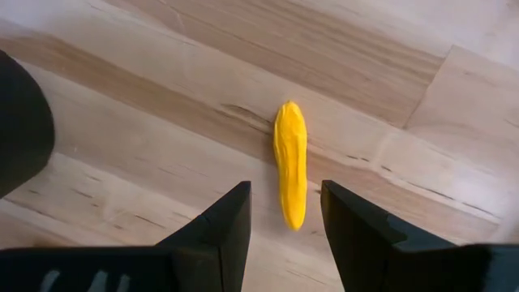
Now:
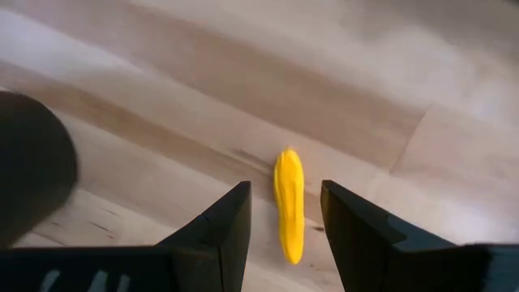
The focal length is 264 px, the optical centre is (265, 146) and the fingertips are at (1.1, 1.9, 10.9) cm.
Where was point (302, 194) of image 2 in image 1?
[304, 153]
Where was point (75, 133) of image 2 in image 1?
[48, 89]
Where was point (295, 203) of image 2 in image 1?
[297, 163]
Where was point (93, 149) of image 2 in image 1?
[70, 107]
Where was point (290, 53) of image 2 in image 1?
out of view
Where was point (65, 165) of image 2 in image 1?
[41, 127]
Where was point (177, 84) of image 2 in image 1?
[161, 28]
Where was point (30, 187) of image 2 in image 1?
out of view
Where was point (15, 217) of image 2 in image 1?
out of view
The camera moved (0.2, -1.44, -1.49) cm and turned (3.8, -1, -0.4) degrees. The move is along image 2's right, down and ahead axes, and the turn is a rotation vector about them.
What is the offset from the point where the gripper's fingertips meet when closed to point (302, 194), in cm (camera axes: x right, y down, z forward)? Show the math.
In image 1: (304, 153)
Lens distortion: small
Without the rotation = (304, 153) rotated by (-3.8, 1, 0.4) degrees = (309, 171)
Disparity in y = 171 − 194 = -23 px
Pixels from centre = 171 − 146 = 25 px
Depth = (focal length × move down − pixels from centre × move ahead) ÷ disparity = (264 × (-1.44) − 25 × (-1.49)) ÷ (-23) = (-380.16 − (-37.25)) ÷ (-23) = -342.91 ÷ (-23) = 14.9 cm
Right of the camera = (x − centre x) × depth ÷ focal length = (302 − 265) × 14.9 ÷ 264 = 2.1 cm
Down from the camera = (y − centre y) × depth ÷ focal length = (194 − 146) × 14.9 ÷ 264 = 2.7 cm
Offset = (right, down, depth) − fingertips = (2.1, 2.7, 14.9) − (1.1, 1.9, 10.9) = (1.0, 0.8, 4.0) cm
If I closed now, would that point be between the fingertips? no
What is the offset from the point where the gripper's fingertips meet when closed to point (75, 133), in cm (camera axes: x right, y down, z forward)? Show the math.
In image 1: (48, 89)
Lens distortion: small
Without the rotation = (48, 89) rotated by (-3.8, 1, 0.4) degrees = (58, 106)
Disparity in y = 106 − 133 = -27 px
Pixels from centre = 106 − 146 = -40 px
Depth = (focal length × move down − pixels from centre × move ahead) ÷ disparity = (264 × (-1.44) − (-40) × (-1.49)) ÷ (-27) = (-380.16 − 59.6) ÷ (-27) = -439.76 ÷ (-27) = 16.3 cm
Right of the camera ≈ -11.9 cm
Down from the camera ≈ -0.8 cm
Offset = (right, down, depth) − fingertips = (-11.9, -0.8, 16.3) − (1.1, 1.9, 10.9) = (-13.0, -2.7, 5.4) cm
If I closed now, would that point be between the fingertips? no
